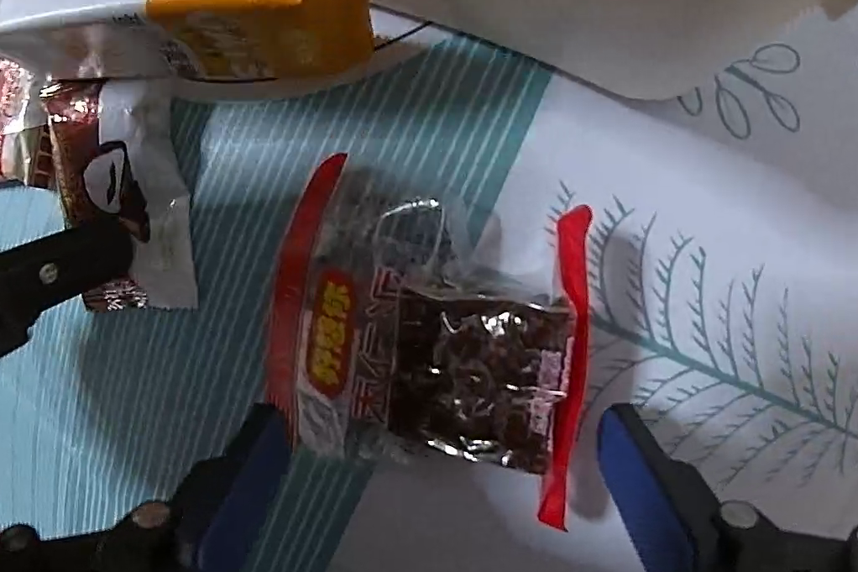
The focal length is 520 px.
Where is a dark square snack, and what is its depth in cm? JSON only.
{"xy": [476, 386], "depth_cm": 11.8}
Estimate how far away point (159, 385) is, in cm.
15.0
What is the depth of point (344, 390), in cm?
12.3
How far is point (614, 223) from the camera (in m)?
0.128
